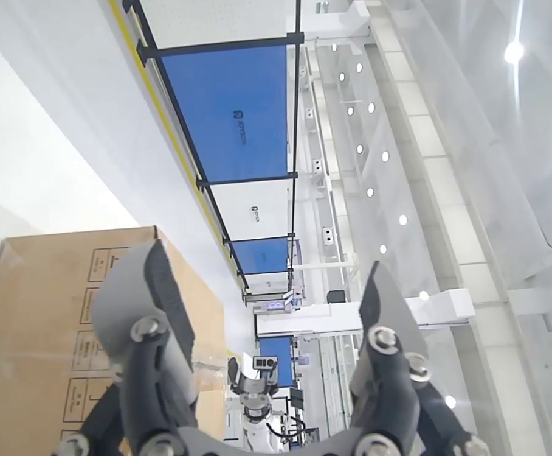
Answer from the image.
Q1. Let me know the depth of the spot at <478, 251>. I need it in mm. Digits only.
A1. 5031

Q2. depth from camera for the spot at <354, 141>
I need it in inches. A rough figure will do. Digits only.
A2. 311

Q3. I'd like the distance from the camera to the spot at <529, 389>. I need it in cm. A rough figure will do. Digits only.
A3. 403

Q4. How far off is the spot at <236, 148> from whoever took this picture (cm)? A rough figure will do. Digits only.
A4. 301

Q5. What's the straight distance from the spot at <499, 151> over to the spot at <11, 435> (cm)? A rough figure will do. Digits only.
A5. 608

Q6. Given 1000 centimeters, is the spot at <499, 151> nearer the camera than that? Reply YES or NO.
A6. YES

